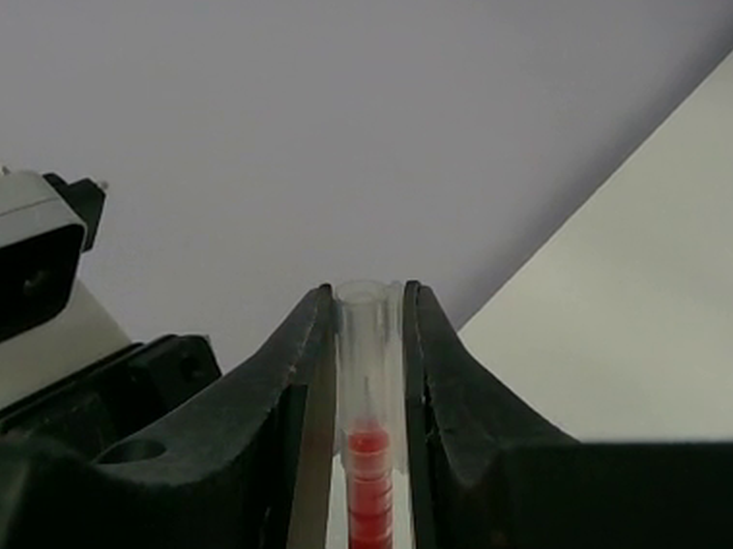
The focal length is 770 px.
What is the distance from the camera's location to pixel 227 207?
1.955ft

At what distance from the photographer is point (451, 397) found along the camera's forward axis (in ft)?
0.302

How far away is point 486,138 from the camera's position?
626 mm

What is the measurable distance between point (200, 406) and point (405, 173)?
540 millimetres

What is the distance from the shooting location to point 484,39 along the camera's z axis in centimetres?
59.3

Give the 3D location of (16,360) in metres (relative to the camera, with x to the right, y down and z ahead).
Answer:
(-0.095, 0.023, 0.214)

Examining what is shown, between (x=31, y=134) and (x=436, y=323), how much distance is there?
491 millimetres

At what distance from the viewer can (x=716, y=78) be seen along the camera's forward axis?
0.633 m

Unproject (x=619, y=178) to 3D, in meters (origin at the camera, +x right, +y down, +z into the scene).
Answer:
(0.218, -0.082, 0.644)

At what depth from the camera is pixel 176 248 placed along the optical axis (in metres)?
0.599

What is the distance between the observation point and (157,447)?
0.078 metres

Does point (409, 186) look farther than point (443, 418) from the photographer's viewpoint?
Yes

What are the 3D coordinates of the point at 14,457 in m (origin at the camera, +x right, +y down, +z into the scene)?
(-0.016, 0.008, 0.035)

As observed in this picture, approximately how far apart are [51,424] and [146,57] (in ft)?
1.313

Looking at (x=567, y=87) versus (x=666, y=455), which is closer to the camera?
(x=666, y=455)

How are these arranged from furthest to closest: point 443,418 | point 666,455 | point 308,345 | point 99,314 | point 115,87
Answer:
point 115,87
point 99,314
point 308,345
point 443,418
point 666,455

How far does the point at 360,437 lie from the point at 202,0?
17.64 inches

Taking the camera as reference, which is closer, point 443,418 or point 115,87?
point 443,418

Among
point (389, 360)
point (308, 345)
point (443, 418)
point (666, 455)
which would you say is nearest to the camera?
point (666, 455)

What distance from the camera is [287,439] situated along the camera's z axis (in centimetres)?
8.4

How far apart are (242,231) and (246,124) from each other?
85 millimetres

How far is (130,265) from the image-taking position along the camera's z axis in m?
0.593

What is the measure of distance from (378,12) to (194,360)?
41.1cm
